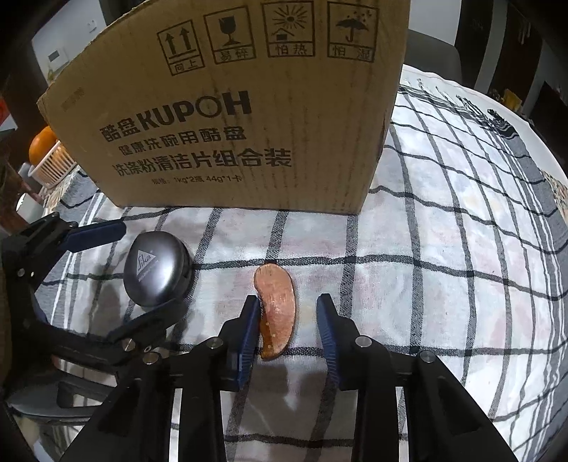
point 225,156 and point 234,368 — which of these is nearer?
point 234,368

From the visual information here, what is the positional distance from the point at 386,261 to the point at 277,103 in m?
0.113

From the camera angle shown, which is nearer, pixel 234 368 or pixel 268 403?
pixel 234 368

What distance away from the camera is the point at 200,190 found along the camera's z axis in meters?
0.140

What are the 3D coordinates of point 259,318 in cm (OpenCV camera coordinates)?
(-1.5, 4.0, 11.3)

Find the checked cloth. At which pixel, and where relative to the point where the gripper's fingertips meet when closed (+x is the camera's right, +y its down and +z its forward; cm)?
(444, 249), offset (11.6, -3.3, 0.3)

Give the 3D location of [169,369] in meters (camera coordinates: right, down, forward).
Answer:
(-0.043, 0.046, 0.063)

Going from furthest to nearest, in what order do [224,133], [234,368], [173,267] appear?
1. [173,267]
2. [224,133]
3. [234,368]

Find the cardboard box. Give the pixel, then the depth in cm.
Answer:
[231,107], 8.0 cm

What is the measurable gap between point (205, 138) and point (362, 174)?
0.085m

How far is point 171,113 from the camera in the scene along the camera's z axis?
81 mm

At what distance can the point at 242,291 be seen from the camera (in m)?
0.132

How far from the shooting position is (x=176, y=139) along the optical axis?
0.318ft

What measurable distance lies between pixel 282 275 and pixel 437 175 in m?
0.173

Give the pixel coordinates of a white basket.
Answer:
(53, 164)

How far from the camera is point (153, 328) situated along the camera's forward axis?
90 mm

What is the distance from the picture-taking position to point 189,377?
5.8 centimetres

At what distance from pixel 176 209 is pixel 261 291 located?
107 millimetres

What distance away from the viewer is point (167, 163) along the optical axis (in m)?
0.115

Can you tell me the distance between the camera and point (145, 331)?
8.5 cm
